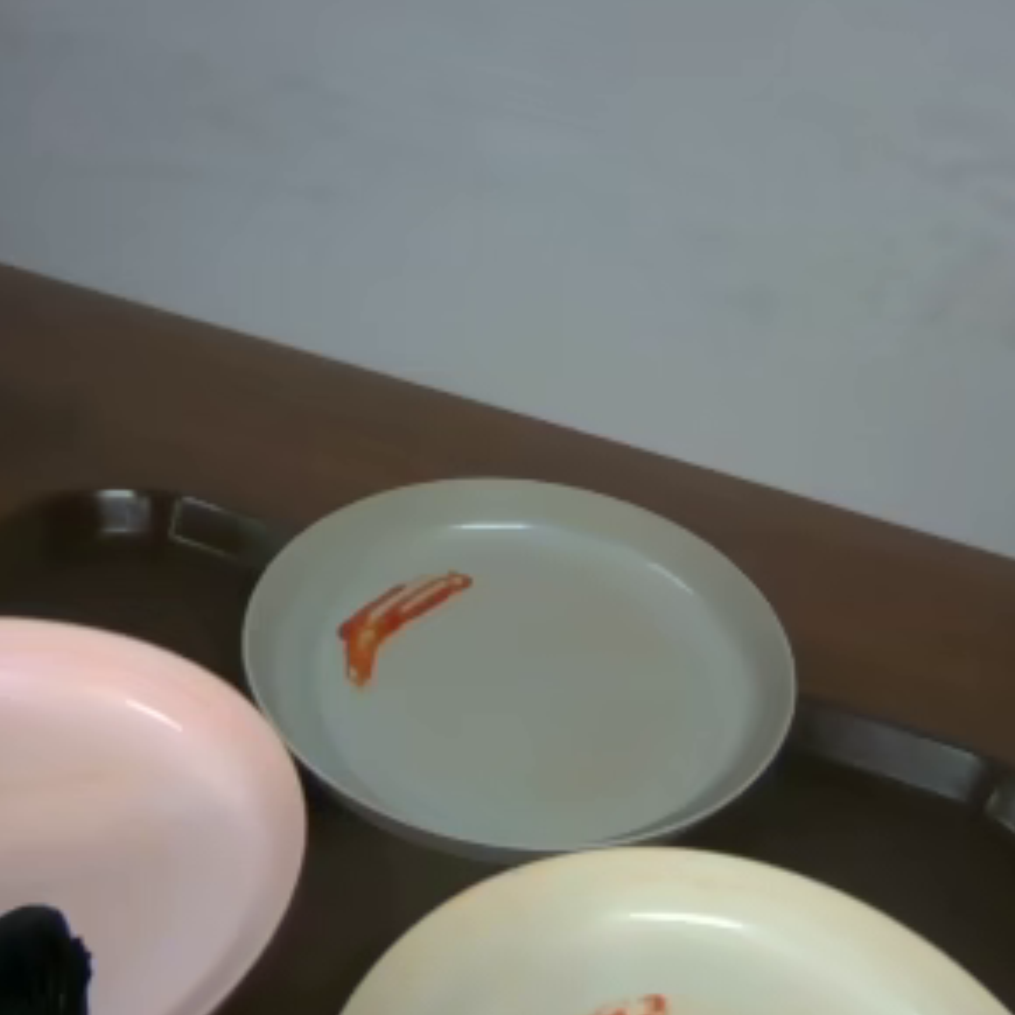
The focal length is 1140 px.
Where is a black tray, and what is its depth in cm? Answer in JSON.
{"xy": [883, 810], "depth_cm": 40.1}
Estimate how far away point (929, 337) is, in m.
0.581
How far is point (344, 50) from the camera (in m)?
0.590
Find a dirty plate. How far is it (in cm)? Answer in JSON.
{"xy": [516, 659], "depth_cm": 41.7}
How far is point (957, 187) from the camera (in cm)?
55.0
